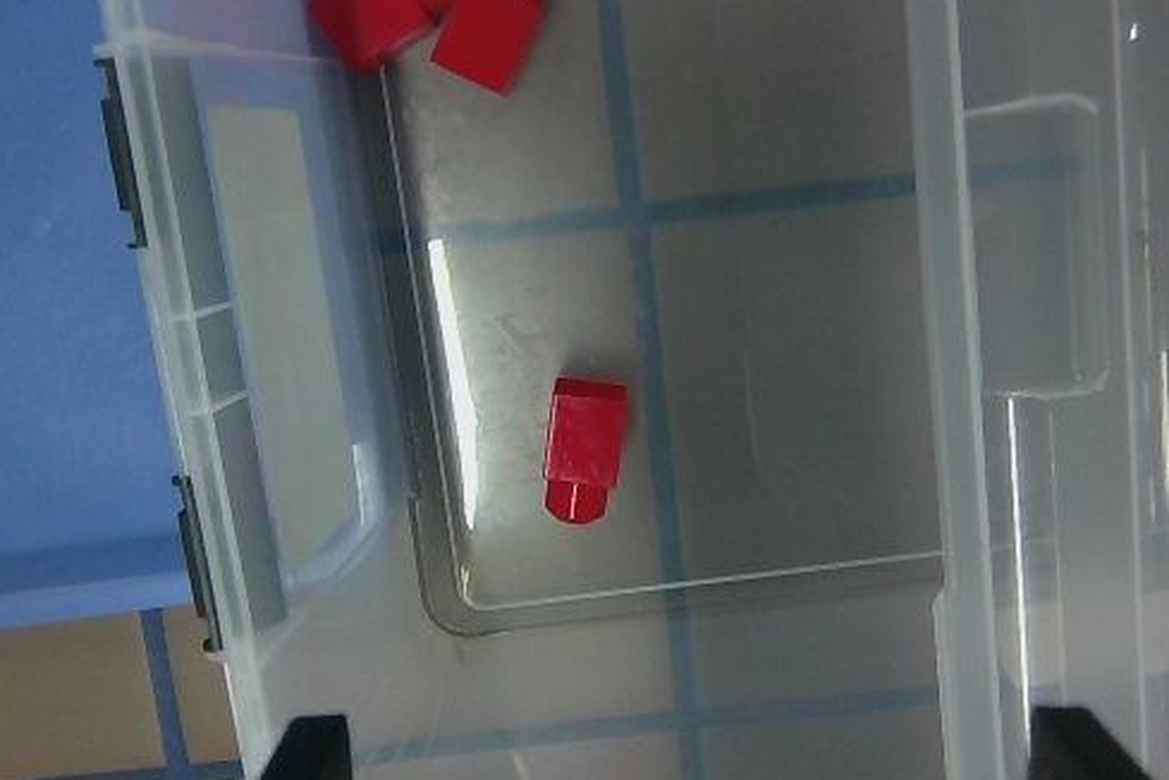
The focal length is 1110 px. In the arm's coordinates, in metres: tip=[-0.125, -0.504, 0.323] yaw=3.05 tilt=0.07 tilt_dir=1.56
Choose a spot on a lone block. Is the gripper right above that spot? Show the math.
Lone block: pixel (584, 451)
Going straight down, the gripper lands at: (621, 334)
Offset right in the image: about -0.016 m
Offset up in the image: about -0.042 m
Image right, in the arm's axes = (cos(yaw), sin(yaw)) = (cos(3.05), sin(3.05)) = (-0.996, 0.091)
Image up, in the arm's axes = (-sin(yaw), cos(yaw)) = (-0.091, -0.996)
Move = offset right * image right + offset up * image up = -0.016 * (-0.996, 0.091) + (-0.042) * (-0.091, -0.996) = (0.020, 0.040) m
Goal = tip + move = (-0.125, -0.504) + (0.020, 0.040) = (-0.105, -0.464) m
Distance to move = sqrt(0.020^2 + 0.040^2) = 0.045 m
Lined up (within 0.02 m)? 0.045 >= 0.02, so no
